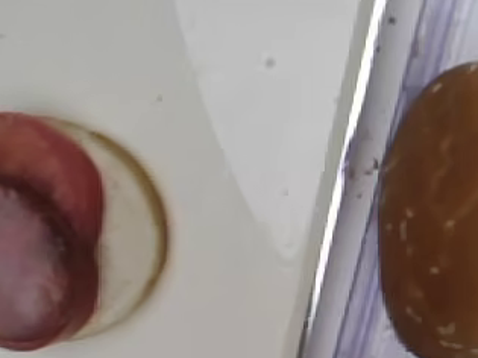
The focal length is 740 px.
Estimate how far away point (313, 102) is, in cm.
26.8
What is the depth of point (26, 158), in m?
0.267
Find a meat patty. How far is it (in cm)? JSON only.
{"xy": [18, 273], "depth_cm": 26.9}
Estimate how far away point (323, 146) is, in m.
0.271
